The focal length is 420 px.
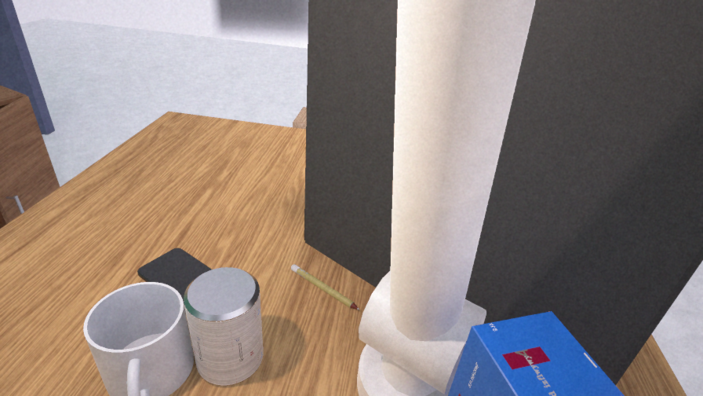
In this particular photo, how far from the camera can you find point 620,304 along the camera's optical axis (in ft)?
1.25

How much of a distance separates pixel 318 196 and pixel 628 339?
1.297 feet

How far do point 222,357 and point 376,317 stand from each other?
164 mm

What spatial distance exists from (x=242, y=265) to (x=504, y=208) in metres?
0.38

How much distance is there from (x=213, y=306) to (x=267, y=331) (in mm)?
133

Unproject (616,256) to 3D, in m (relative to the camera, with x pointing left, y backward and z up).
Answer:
(-0.231, -0.367, -0.051)

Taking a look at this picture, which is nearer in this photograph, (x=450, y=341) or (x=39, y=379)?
(x=450, y=341)

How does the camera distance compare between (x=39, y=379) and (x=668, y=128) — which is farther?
(x=39, y=379)

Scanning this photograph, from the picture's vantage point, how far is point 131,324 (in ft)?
1.56

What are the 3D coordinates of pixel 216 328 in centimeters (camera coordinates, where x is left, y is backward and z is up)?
(12.9, -40.2, -12.5)

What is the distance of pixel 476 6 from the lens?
0.18 meters

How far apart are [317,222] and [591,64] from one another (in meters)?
0.41

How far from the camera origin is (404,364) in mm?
390

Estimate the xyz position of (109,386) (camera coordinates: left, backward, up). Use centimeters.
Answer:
(24.3, -42.1, -18.9)

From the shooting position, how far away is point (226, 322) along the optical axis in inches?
15.75

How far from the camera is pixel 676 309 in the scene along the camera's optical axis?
174.3 cm

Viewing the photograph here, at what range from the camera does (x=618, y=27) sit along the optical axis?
1.001 feet

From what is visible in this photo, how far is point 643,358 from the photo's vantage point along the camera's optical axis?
52.9cm

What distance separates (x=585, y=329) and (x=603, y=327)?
17mm

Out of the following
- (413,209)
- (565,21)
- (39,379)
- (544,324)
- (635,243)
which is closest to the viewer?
(413,209)

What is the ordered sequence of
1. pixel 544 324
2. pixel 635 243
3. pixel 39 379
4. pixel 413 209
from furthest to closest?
pixel 39 379 → pixel 635 243 → pixel 544 324 → pixel 413 209

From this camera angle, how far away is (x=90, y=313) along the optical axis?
0.42 meters
